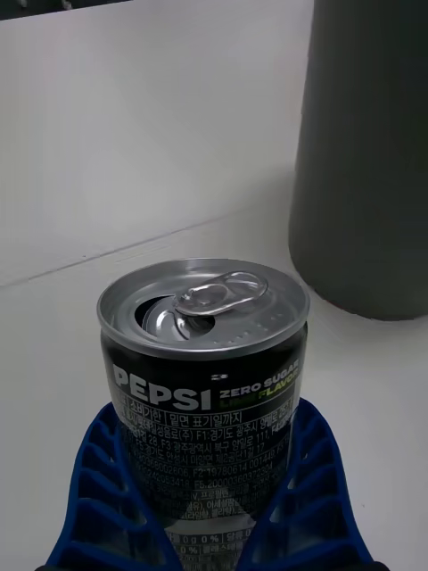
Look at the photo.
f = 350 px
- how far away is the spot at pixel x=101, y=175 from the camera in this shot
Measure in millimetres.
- Its depth is about 403 millimetres.
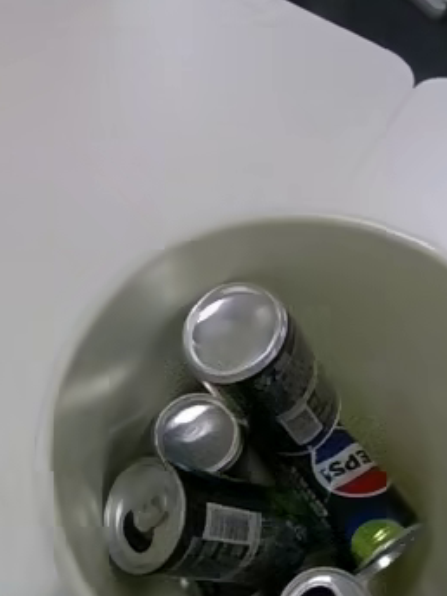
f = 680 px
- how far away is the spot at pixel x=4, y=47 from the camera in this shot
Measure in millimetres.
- Its depth is about 707 millimetres.
